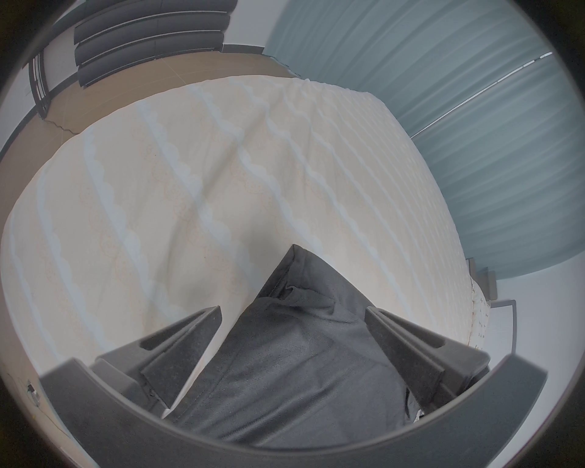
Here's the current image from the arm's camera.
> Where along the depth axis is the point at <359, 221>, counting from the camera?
23.2 centimetres
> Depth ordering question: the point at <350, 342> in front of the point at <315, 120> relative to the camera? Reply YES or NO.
YES
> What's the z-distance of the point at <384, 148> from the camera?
39.2 centimetres
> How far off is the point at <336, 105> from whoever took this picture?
33.2 centimetres
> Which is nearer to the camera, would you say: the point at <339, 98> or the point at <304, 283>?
the point at <304, 283>
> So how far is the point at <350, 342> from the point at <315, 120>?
35.8 centimetres
